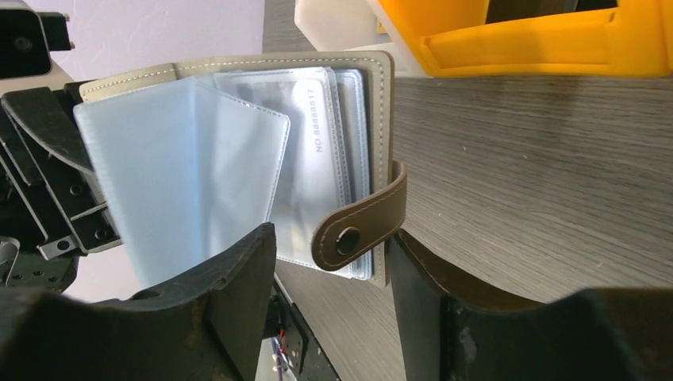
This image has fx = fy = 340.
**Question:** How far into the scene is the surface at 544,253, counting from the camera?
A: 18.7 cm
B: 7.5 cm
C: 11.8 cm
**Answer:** A

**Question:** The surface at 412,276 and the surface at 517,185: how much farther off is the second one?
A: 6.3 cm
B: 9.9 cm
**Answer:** B

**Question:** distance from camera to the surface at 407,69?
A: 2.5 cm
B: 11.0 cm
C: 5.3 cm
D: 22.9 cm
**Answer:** D

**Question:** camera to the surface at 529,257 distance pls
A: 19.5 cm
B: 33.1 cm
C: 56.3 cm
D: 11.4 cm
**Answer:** A

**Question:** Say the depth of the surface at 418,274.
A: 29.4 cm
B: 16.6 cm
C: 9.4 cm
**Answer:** C

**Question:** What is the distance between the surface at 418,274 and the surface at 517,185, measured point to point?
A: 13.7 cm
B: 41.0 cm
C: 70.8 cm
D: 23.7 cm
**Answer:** A

